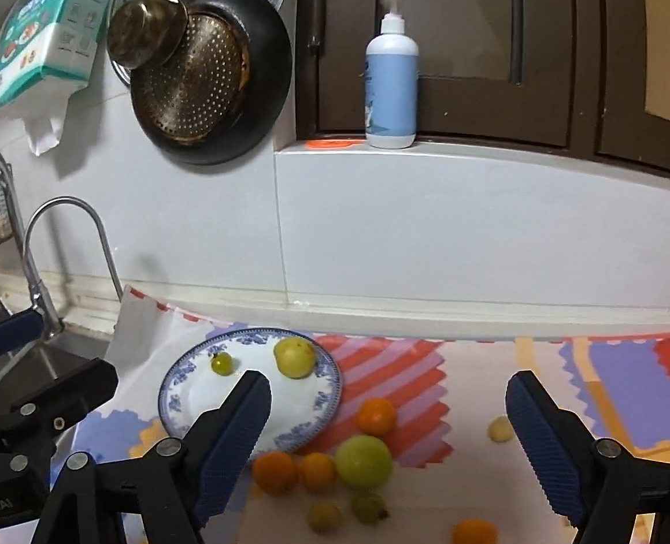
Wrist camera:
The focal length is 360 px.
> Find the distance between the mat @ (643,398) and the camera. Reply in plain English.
Approximately 30 cm.
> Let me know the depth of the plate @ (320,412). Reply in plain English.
I'd say 35 cm.
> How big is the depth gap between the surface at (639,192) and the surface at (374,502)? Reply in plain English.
The surface at (639,192) sits 8 cm further back.
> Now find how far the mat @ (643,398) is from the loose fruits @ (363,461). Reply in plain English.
Looks like 36 cm.
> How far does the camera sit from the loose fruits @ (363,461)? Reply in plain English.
Roughly 26 cm from the viewpoint.
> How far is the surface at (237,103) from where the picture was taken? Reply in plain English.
Around 34 cm.
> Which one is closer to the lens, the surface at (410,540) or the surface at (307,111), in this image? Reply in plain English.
The surface at (410,540) is closest.
